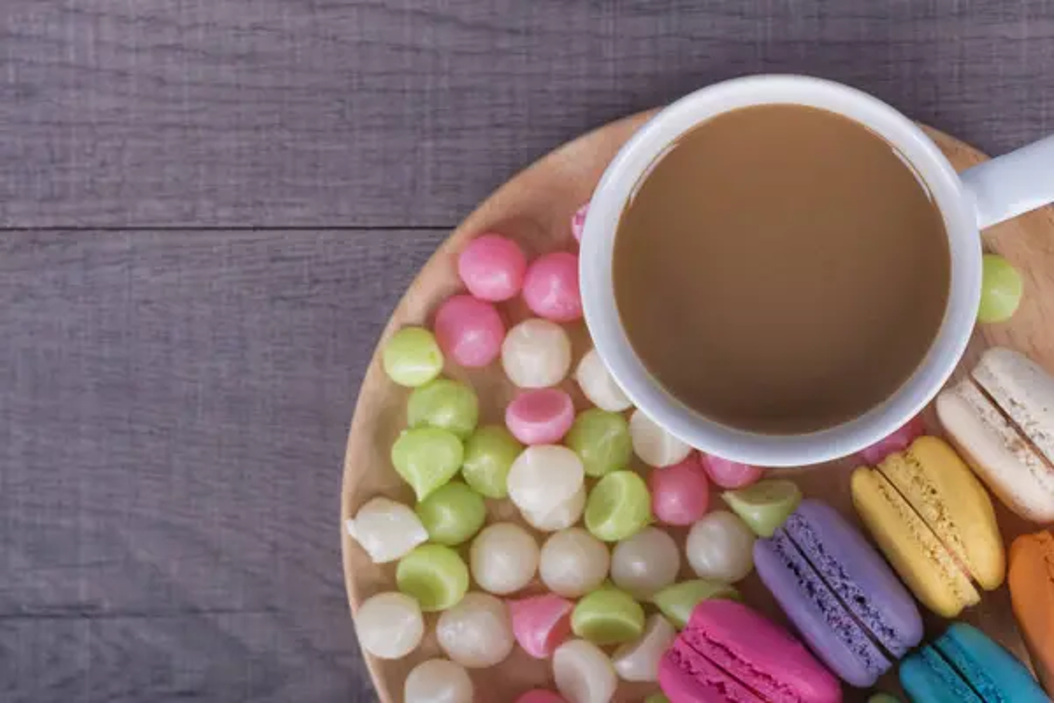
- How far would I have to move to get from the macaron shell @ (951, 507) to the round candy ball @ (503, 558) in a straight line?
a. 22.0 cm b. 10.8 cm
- b
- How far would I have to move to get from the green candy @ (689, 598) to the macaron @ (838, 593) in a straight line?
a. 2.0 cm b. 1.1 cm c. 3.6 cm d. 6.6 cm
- c
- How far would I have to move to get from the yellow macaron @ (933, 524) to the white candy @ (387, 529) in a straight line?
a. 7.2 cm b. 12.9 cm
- b
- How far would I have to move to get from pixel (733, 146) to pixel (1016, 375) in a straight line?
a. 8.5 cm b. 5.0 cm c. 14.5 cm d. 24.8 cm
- a
